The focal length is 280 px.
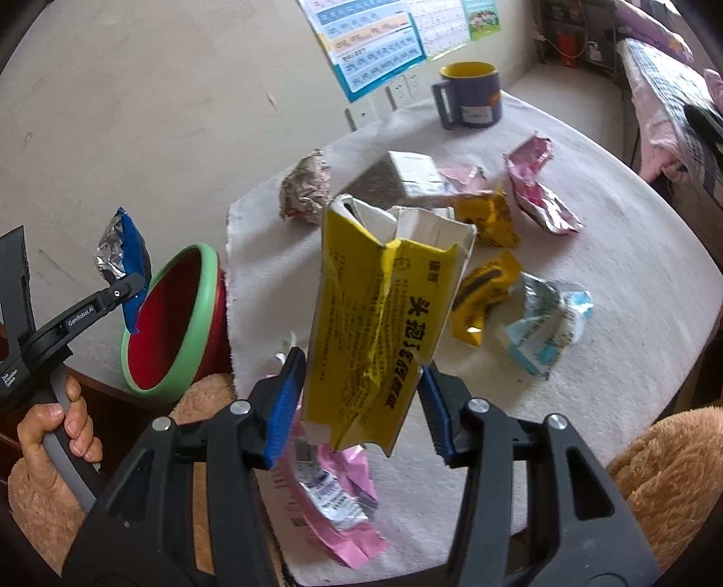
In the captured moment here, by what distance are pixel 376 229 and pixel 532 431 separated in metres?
0.086

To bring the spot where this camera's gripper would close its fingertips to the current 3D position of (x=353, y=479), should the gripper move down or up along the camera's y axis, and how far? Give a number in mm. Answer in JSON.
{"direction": "down", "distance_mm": 99}

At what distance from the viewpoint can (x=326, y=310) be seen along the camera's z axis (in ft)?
0.333

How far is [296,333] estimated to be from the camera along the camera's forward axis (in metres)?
0.258

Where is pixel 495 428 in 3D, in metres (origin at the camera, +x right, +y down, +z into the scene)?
(0.038, 0.040, 0.063)

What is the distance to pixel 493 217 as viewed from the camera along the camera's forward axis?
0.206m

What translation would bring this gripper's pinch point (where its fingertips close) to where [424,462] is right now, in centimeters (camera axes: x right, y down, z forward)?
(4.5, 9.0, 3.5)

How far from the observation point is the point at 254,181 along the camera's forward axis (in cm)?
58.9

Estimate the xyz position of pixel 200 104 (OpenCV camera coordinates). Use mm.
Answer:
(-322, -364, 406)

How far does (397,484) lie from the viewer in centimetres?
16.1

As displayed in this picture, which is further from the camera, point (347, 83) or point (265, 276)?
point (347, 83)

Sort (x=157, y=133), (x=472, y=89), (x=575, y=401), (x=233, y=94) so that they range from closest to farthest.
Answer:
(x=575, y=401) < (x=472, y=89) < (x=157, y=133) < (x=233, y=94)

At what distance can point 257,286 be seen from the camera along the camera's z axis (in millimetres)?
309

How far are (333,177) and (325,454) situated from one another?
33.8cm

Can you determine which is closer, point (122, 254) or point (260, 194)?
point (122, 254)

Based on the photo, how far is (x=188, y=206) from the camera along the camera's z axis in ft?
1.651

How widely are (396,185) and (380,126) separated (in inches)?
11.61

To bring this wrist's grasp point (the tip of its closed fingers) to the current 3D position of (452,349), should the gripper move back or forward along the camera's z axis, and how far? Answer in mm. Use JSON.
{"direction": "forward", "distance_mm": 72}

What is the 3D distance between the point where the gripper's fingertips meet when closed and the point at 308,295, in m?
0.158

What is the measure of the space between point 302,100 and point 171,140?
0.322 metres

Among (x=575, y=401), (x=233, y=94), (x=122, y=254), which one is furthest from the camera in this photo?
(x=233, y=94)

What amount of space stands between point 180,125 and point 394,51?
2.119 feet

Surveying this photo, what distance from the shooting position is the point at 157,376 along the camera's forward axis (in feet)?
1.155

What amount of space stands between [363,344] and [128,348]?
448 mm

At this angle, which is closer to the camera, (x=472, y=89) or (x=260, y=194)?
(x=472, y=89)

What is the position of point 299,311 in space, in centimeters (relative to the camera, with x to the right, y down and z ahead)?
(-5.9, 2.7, 27.0)

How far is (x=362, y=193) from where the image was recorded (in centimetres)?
20.5
